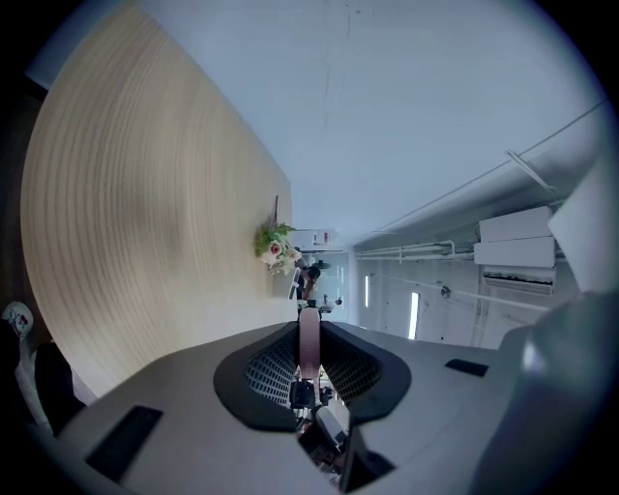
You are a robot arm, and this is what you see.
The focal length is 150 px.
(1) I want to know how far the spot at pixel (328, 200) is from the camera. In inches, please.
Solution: 53.8
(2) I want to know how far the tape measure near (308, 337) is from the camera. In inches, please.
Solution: 3.6
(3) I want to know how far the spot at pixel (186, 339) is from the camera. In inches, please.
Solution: 5.4
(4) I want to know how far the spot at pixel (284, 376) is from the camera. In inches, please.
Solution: 3.2
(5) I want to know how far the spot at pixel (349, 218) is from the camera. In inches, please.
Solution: 81.3
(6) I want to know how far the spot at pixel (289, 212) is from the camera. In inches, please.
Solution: 34.5
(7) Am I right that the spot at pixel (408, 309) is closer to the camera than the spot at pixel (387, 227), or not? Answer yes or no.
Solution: no
